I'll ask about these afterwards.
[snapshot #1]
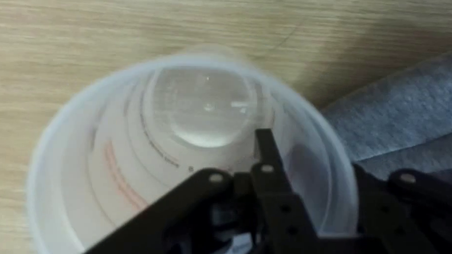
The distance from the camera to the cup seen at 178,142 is 205 millimetres.
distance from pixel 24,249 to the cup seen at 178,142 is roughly 137 millimetres
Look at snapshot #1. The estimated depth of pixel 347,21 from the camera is 189 millimetres.
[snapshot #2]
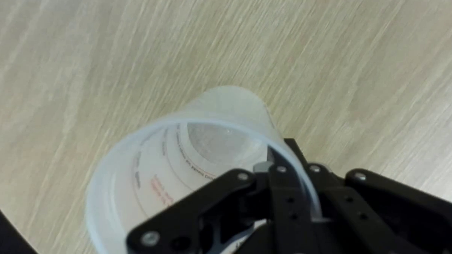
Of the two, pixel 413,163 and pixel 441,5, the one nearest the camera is pixel 441,5.
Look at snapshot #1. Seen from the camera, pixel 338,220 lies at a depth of 130 millimetres.
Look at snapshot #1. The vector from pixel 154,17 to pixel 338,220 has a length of 133 millimetres.
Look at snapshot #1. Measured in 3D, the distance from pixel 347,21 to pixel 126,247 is 159 millimetres.
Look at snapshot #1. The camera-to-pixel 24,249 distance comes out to 244 millimetres.
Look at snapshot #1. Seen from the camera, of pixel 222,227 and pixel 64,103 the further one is pixel 64,103.
